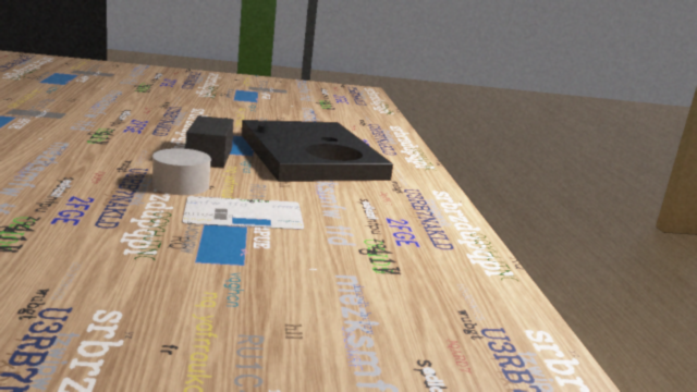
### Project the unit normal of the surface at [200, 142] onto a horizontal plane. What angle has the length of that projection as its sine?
About 90°.

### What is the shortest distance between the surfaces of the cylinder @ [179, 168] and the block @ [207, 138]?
About 1.2 in.

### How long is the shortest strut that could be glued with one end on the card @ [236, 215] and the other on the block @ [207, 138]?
About 3.0 in.

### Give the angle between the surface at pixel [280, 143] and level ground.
About 0°.

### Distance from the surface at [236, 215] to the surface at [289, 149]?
About 5.3 in.

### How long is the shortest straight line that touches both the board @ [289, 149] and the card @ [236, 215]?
About 1.9 in.

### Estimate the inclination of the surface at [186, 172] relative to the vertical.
About 0°.

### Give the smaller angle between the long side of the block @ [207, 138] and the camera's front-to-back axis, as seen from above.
About 5°.

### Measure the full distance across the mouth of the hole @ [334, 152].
About 2.1 in.

